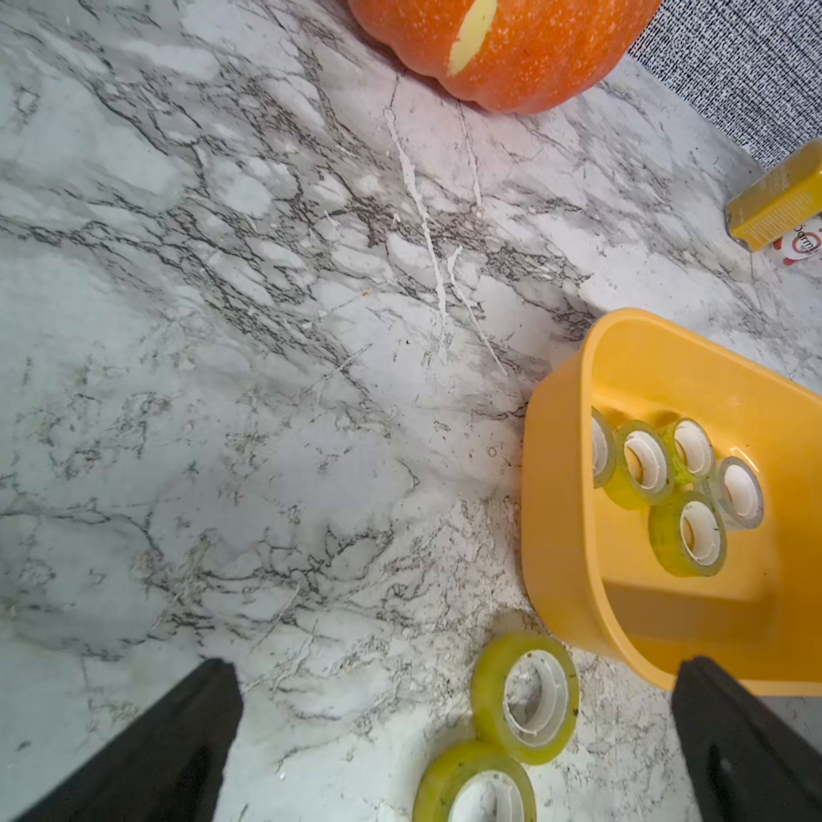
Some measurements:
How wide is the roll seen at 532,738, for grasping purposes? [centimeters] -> 4.9
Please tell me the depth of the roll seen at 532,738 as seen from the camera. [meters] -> 0.196
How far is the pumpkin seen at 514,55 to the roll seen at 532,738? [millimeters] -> 308
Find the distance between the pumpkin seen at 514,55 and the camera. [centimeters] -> 24.1
